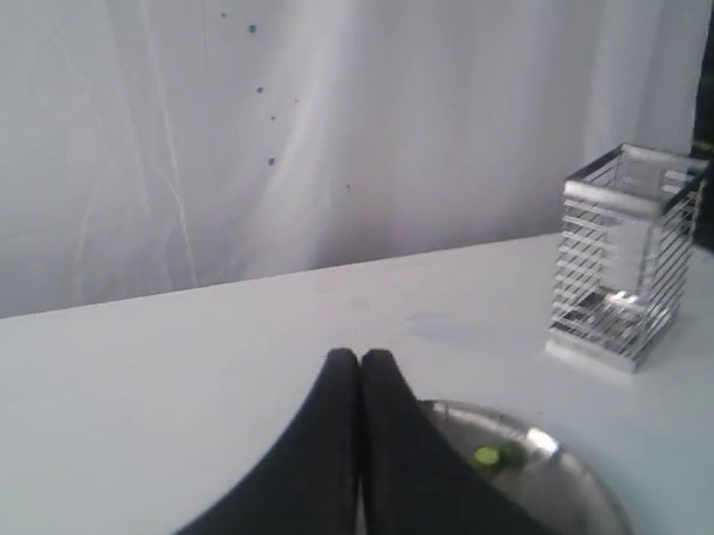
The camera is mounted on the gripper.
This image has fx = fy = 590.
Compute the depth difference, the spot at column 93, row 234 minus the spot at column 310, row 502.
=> Approximately 65.8 centimeters.
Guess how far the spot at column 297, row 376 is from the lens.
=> Approximately 64.7 centimeters.
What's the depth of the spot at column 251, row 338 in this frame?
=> Approximately 72.0 centimeters.
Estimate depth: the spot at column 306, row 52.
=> Approximately 69.0 centimeters.
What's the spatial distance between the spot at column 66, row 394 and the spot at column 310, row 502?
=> Approximately 64.0 centimeters.
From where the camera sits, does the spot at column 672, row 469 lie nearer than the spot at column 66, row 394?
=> Yes.
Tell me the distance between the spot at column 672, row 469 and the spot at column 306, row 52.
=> Approximately 56.2 centimeters.
